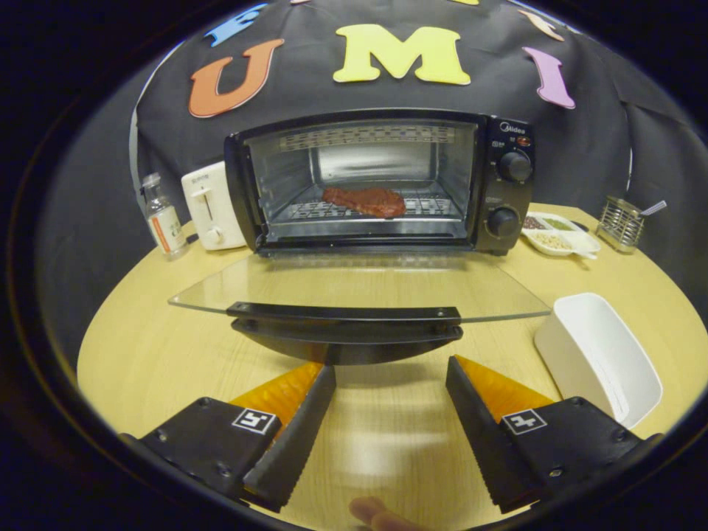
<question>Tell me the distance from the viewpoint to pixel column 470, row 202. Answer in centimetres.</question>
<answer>22.7</answer>
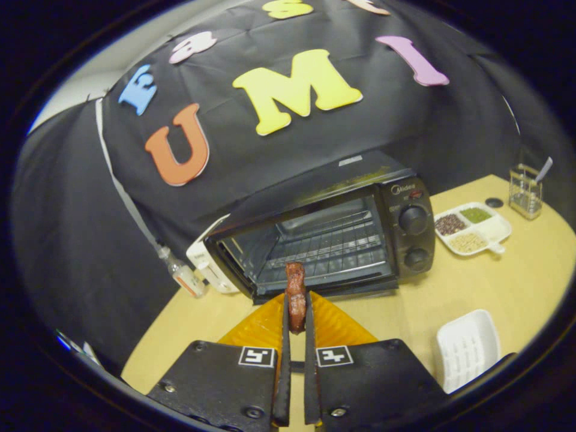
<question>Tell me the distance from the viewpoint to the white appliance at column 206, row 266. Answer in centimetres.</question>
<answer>39.2</answer>
